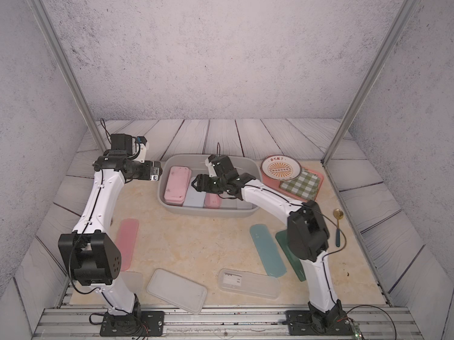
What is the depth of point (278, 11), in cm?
76.5
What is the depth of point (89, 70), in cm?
90.2
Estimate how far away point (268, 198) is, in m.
0.62
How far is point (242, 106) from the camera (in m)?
1.03
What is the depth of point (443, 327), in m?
0.66
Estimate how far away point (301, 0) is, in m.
0.74
